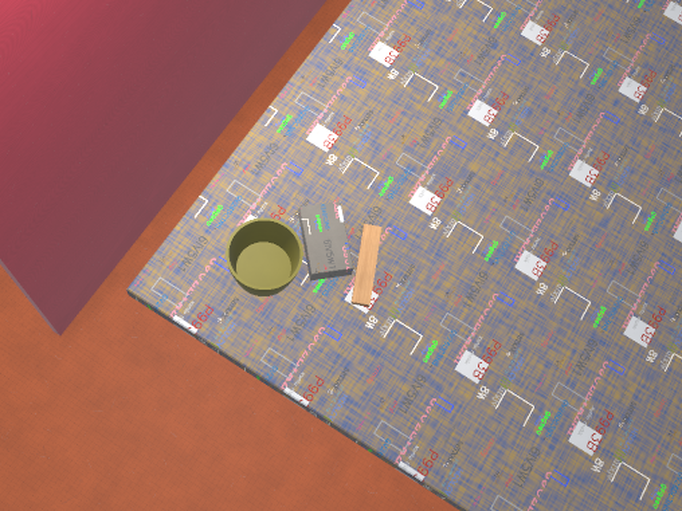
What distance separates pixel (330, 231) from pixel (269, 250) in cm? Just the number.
9
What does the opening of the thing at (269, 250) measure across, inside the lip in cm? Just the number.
9
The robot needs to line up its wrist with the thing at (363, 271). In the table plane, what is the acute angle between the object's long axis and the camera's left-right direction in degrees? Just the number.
81
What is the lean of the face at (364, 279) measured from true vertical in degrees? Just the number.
90
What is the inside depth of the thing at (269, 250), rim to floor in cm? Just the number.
6
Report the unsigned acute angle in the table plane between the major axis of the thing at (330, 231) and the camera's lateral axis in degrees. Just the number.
80
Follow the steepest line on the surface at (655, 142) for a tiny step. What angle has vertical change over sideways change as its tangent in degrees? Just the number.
0
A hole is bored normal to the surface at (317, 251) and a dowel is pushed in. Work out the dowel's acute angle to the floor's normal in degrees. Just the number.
0
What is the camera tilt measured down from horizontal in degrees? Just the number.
69
